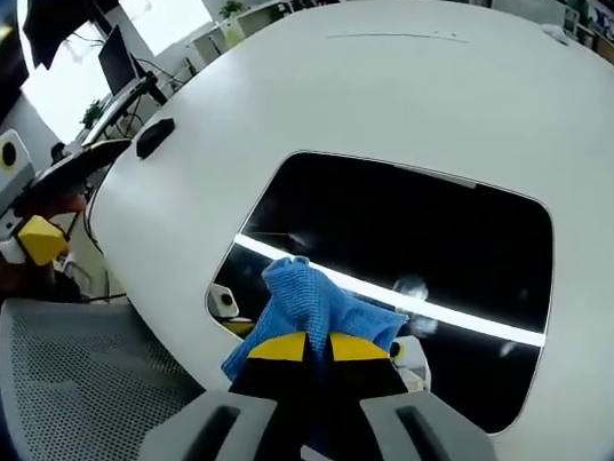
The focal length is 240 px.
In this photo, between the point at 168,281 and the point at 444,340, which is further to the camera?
the point at 168,281

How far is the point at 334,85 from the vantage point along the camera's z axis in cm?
27.5

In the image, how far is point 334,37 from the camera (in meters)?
0.407

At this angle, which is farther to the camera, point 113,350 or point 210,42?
point 210,42

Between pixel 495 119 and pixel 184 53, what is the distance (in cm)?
489.8

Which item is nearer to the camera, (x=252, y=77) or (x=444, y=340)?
(x=444, y=340)

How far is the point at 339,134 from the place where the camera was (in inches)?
8.64

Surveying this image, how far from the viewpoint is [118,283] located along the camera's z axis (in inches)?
9.21

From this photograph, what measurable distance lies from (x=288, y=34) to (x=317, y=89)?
1.539 ft

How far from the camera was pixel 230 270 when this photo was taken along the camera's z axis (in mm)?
178

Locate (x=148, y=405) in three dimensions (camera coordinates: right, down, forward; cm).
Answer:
(-12.5, 14.0, 12.1)

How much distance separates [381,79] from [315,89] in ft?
0.294

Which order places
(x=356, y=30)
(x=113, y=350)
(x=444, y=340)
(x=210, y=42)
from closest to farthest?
1. (x=444, y=340)
2. (x=113, y=350)
3. (x=356, y=30)
4. (x=210, y=42)

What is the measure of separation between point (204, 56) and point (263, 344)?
4.635 metres

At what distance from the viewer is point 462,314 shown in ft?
0.360

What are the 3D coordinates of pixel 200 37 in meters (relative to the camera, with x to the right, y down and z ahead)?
(-1.831, -3.345, 2.857)

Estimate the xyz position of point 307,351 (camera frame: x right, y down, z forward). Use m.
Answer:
(0.000, 0.049, 0.088)

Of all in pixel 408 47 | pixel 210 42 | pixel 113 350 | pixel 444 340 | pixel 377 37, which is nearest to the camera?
pixel 444 340

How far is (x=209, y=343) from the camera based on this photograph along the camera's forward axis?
156 mm

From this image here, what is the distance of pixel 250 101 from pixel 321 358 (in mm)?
359

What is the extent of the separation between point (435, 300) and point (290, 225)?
4.40 inches

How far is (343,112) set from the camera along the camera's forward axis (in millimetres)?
236

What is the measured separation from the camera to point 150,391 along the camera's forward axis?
0.135 meters
